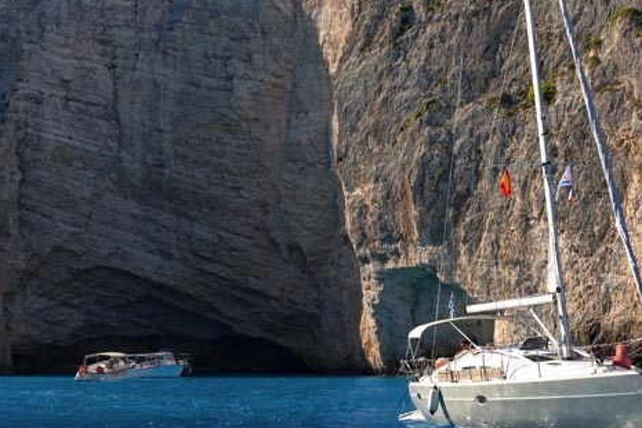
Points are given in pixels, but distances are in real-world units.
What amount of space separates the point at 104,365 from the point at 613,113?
31.0 metres

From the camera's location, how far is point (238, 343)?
233ft

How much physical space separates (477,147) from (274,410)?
24.7m

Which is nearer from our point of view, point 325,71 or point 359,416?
point 359,416

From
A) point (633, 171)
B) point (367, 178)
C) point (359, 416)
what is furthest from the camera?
point (367, 178)

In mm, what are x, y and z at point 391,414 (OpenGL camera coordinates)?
(2089, -5995, -29824)

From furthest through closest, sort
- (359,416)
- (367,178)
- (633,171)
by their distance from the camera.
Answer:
(367,178) > (633,171) > (359,416)

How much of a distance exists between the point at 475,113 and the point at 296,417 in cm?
2809

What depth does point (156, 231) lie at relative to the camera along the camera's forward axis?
63.6 metres

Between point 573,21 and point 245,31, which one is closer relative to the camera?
point 573,21

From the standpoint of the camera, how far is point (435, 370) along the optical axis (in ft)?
85.7

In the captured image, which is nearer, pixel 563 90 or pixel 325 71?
pixel 563 90

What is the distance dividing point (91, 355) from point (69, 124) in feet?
49.4

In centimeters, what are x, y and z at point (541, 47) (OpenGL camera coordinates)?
(1136, 856, -5193)

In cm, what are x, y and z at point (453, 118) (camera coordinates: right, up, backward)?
(709, 514, -5389)

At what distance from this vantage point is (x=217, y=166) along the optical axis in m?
62.3

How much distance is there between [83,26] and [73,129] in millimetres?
6940

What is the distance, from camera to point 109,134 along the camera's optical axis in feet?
210

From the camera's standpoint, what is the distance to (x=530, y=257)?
49361mm

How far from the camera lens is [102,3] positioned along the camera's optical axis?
216 feet

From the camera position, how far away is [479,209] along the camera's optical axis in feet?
170

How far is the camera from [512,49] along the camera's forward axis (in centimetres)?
5273

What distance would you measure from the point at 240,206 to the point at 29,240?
1438 centimetres
